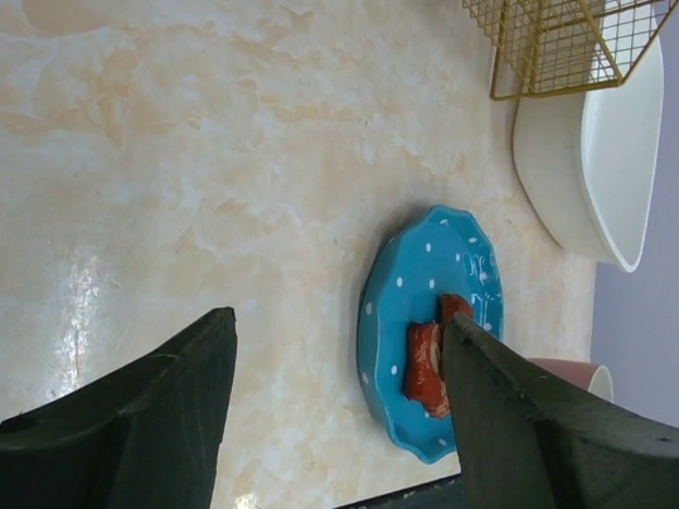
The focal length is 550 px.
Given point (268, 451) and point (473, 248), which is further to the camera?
point (473, 248)

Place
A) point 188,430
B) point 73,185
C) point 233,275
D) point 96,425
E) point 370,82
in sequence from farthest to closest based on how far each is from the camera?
1. point 370,82
2. point 233,275
3. point 73,185
4. point 188,430
5. point 96,425

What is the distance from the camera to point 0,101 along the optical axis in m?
0.209

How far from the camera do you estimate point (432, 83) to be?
44.8cm

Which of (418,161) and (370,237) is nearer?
(370,237)

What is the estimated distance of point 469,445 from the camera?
118mm

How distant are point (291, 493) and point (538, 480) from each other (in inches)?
11.26

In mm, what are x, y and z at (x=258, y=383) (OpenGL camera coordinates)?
(-47, -74, -313)

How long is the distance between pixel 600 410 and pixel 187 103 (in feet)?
0.801

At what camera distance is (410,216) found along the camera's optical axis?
1.404 ft

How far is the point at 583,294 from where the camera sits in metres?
0.762

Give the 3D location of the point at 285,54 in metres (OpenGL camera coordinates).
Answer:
(-0.033, 0.119, -0.323)

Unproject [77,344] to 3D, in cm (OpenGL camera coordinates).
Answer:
(-11.3, -3.9, -23.3)

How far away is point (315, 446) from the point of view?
0.349m

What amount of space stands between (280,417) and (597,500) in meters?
0.281

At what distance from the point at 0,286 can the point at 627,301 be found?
850 mm

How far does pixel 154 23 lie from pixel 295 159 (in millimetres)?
109

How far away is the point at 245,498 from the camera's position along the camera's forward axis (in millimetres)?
306

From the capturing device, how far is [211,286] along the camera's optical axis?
0.286 metres

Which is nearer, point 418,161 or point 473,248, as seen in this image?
point 418,161

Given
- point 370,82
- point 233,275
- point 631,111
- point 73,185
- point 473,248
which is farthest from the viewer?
point 631,111

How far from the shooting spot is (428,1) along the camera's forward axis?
0.442 metres

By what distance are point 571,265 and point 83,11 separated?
2.127 ft
